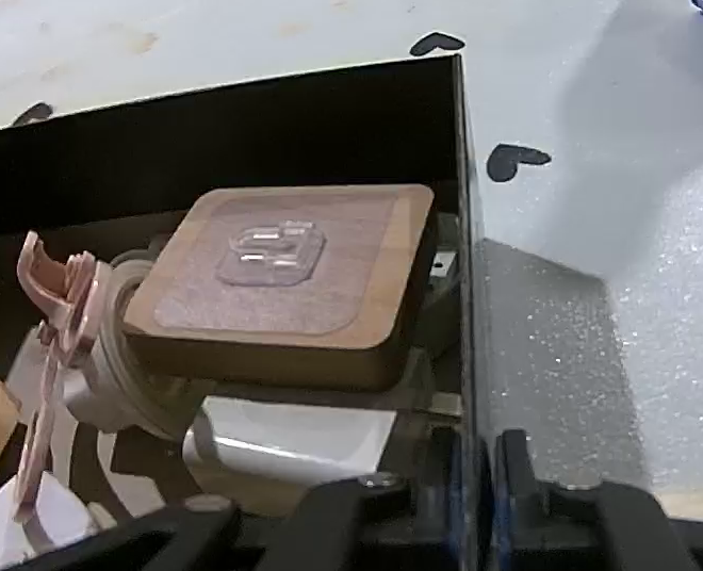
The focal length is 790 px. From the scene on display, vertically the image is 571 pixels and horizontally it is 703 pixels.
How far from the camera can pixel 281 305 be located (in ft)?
0.627

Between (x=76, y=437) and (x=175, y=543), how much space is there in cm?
16.7

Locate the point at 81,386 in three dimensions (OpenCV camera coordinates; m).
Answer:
(-0.074, 0.027, 0.208)

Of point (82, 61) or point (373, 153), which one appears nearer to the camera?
point (373, 153)

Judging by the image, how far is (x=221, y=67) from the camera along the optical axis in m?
0.409

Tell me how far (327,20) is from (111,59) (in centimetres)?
13.8

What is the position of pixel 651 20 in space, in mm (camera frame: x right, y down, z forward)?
(146, -132, 358)

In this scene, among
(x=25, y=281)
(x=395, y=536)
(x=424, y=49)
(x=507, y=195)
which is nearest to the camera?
(x=395, y=536)

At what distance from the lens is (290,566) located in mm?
74

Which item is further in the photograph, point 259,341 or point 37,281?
point 37,281

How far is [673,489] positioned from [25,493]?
0.166 m

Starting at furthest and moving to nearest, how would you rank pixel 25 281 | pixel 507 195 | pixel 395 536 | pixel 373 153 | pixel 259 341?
pixel 507 195
pixel 373 153
pixel 25 281
pixel 259 341
pixel 395 536

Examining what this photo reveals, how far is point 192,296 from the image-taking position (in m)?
0.201

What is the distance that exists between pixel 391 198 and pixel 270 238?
0.113 ft

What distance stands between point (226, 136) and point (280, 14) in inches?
9.19

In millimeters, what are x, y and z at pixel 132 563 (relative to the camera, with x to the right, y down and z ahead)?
(-24, 29, 79)

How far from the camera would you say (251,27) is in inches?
17.46

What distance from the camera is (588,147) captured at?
0.289 m

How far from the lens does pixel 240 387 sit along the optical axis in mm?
194

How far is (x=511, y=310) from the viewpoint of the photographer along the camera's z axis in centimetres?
23.4

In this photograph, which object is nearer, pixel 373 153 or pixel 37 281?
pixel 37 281

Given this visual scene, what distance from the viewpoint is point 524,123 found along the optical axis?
310 mm

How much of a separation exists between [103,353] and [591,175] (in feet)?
0.583
